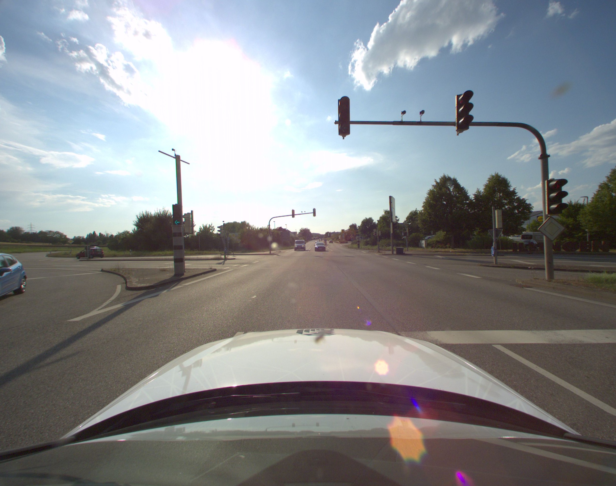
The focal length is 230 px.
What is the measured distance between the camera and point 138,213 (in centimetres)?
5383

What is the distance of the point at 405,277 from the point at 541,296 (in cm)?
432

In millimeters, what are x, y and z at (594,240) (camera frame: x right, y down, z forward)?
(27780, -70, 22725)

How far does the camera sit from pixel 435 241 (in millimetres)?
38060

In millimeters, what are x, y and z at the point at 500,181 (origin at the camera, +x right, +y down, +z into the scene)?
(22368, -7068, 27460)

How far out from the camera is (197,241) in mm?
45486

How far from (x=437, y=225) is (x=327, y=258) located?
59.3ft

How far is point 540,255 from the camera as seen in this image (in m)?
21.1

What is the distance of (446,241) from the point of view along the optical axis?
121 feet

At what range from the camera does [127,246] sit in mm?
51431

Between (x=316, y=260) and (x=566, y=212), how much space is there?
1377 inches

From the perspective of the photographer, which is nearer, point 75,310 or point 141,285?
point 75,310

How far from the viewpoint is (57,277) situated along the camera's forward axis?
12.6 m

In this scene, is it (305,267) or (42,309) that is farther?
(305,267)

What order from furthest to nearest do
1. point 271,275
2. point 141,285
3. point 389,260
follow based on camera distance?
point 389,260
point 271,275
point 141,285

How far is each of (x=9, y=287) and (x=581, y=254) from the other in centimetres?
3775

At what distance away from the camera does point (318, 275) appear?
10971mm

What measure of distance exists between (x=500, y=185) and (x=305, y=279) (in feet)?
97.2

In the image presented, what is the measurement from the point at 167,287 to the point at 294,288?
4944 millimetres

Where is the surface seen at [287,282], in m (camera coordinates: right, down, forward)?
(-0.98, 1.58, 8.96)

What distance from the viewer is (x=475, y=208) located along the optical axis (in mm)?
27987

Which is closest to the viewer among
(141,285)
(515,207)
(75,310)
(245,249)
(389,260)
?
(75,310)

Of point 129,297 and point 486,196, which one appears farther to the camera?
point 486,196
